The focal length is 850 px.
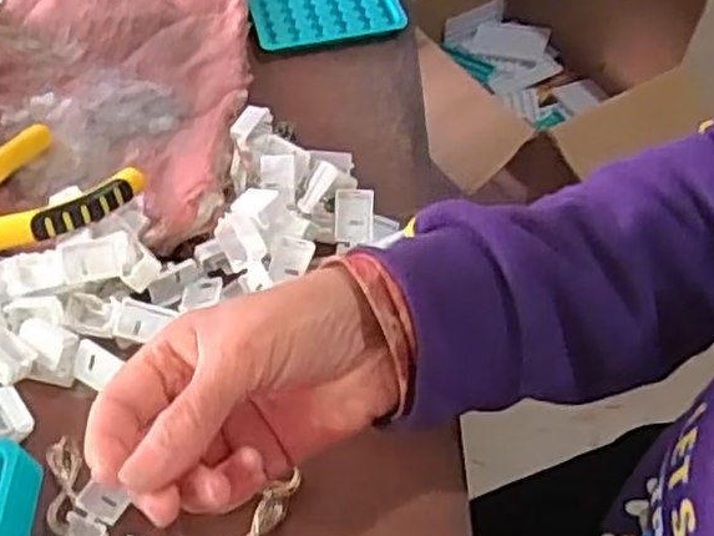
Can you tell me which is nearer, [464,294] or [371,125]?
[464,294]

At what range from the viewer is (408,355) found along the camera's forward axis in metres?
0.301

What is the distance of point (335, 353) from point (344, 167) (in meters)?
0.200

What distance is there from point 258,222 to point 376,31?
20.2cm

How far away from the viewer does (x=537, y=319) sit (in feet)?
1.080

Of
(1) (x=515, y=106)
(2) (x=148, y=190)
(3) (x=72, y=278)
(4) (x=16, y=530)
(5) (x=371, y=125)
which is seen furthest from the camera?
(1) (x=515, y=106)

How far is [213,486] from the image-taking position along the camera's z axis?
27.7cm

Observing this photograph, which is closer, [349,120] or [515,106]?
[349,120]

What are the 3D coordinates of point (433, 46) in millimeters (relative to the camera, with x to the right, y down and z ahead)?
(128, -382, 1520)

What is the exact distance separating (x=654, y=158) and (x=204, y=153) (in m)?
0.222

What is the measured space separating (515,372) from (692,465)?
2.79 inches

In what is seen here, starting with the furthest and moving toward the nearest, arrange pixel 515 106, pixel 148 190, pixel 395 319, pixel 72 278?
pixel 515 106 → pixel 148 190 → pixel 72 278 → pixel 395 319

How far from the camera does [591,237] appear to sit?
34.4cm

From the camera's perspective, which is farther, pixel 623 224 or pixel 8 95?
pixel 8 95

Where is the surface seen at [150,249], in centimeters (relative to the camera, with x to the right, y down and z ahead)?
(-10.5, -0.9, 42.5)

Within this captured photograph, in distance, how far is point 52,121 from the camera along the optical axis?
1.627ft

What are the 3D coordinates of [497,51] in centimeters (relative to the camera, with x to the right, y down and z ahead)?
(25.2, -39.1, 160.1)

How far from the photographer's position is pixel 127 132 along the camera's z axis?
19.40 inches

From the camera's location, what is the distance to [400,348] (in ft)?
0.983

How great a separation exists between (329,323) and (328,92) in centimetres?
25.8

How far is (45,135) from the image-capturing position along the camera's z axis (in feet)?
1.573

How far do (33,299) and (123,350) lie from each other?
5.0 cm

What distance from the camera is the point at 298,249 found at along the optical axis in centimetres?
42.3
